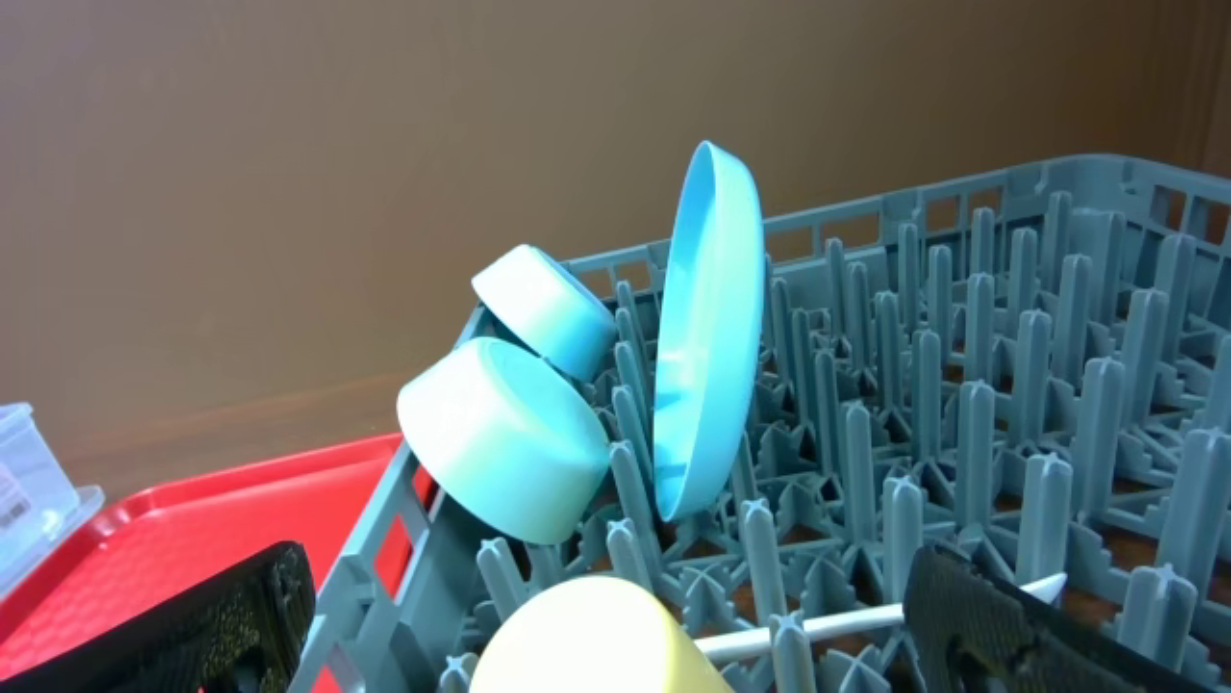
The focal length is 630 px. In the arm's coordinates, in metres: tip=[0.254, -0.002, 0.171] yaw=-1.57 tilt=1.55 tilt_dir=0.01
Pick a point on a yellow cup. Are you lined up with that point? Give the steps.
Yellow cup: pixel (591, 638)
Spot straight below the gripper: below the picture
Offset right in the picture ≈ -0.019 m
Offset up in the picture ≈ 0.042 m
Picture right, in the arm's axes = (cos(yaw), sin(yaw)) = (cos(-1.57), sin(-1.57)) = (0.001, -1.000)
Picture up, in the arm's axes = (-sin(yaw), cos(yaw)) = (1.000, 0.001)
Move = offset right × picture right + offset up × picture up = -0.019 × (0.001, -1.000) + 0.042 × (1.000, 0.001) = (0.042, 0.019) m
Goal = tip + move = (0.254, -0.002) + (0.042, 0.019) = (0.296, 0.017) m
Distance to move = √(0.042² + 0.019²) = 0.046 m
Lined up (within 0.02 m)? 0.046 ≥ 0.02, so no
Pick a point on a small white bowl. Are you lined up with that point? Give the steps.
Small white bowl: pixel (502, 430)
Spot straight below the gripper: below the picture
Offset right in the picture ≈ -0.068 m
Offset up in the picture ≈ 0.168 m
Picture right, in the arm's axes = (cos(yaw), sin(yaw)) = (cos(-1.57), sin(-1.57)) = (0.001, -1.000)
Picture up, in the arm's axes = (-sin(yaw), cos(yaw)) = (1.000, 0.001)
Move = offset right × picture right + offset up × picture up = -0.068 × (0.001, -1.000) + 0.168 × (1.000, 0.001) = (0.168, 0.068) m
Goal = tip + move = (0.254, -0.002) + (0.168, 0.068) = (0.422, 0.066) m
Distance to move = √(0.168² + 0.068²) = 0.181 m
Lined up (within 0.02 m)? 0.181 ≥ 0.02, so no
